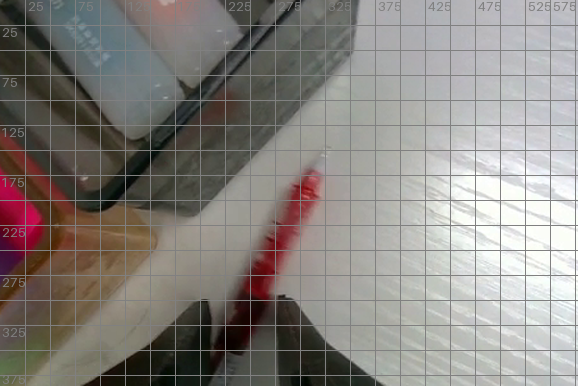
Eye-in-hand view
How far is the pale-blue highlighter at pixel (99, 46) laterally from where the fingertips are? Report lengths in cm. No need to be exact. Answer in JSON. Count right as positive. {"right_cm": -4}
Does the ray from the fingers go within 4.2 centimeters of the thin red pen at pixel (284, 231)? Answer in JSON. {"result": true}
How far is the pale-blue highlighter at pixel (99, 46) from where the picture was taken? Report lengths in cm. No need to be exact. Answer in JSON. {"result_cm": 15}
